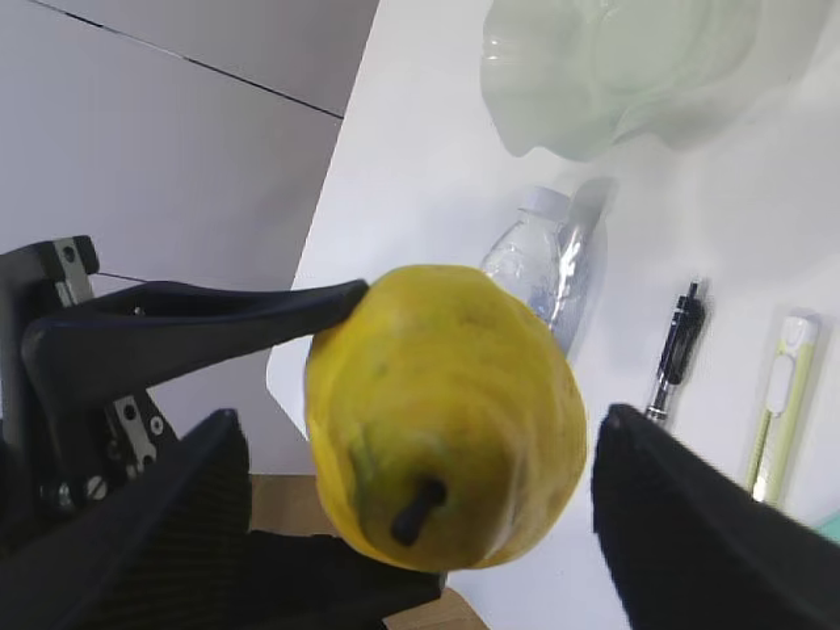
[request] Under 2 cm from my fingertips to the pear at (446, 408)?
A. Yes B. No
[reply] A. Yes
